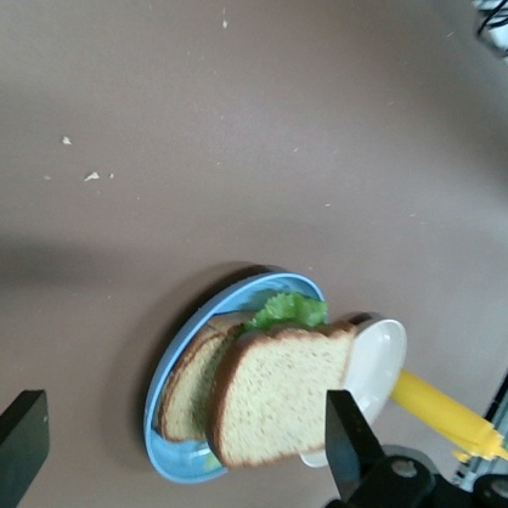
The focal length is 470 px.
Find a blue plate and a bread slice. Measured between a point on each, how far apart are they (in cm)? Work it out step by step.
Blue plate: at (187, 462), depth ≈ 40.7 cm
Bread slice: at (275, 379), depth ≈ 37.3 cm
Gap across the image ≈ 11.0 cm
Depth gap = 40.7 - 37.3 = 3.4 cm
Distance = √(gap across the image² + depth gap²) = √(11.0² + 3.4²) = 11.5 cm
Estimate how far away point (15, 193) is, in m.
0.244
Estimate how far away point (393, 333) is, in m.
0.607
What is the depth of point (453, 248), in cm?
69.6
